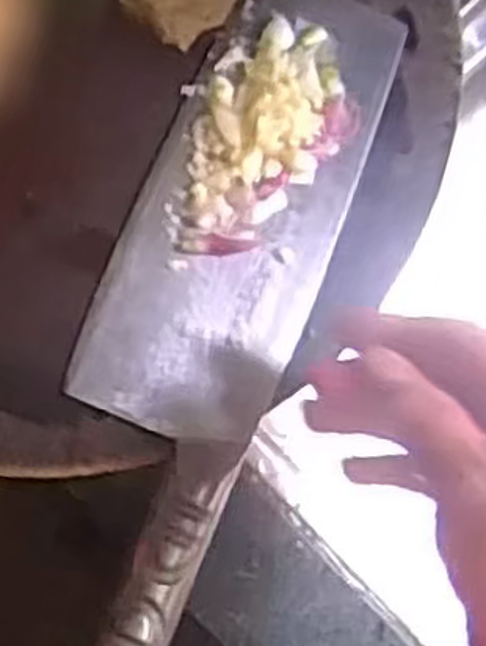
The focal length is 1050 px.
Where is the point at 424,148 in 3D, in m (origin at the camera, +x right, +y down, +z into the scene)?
(0.077, -0.075, 0.469)

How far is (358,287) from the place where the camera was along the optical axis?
1.502 feet

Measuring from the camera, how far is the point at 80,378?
419 millimetres

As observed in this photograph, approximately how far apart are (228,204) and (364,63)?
90 mm

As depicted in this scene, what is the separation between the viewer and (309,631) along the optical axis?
0.466 meters

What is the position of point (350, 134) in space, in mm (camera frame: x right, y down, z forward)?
(45, -79, 456)

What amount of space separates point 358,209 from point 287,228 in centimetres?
3.5

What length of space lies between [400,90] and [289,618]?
0.237 metres

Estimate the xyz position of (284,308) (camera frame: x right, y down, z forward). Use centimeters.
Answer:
(1.7, -0.6, 44.1)

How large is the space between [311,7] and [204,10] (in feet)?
0.152

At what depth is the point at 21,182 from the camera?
0.429 meters

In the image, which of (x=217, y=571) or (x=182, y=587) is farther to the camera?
(x=217, y=571)

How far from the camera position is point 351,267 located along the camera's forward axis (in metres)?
0.458

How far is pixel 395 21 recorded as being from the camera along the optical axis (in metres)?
0.474

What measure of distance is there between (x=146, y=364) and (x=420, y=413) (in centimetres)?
12.9

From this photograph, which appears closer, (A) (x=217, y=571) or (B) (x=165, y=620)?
(B) (x=165, y=620)

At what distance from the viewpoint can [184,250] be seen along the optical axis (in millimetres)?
433

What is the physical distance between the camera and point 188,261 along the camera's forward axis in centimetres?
43.3

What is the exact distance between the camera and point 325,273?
17.64 inches

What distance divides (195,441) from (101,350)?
0.174 ft
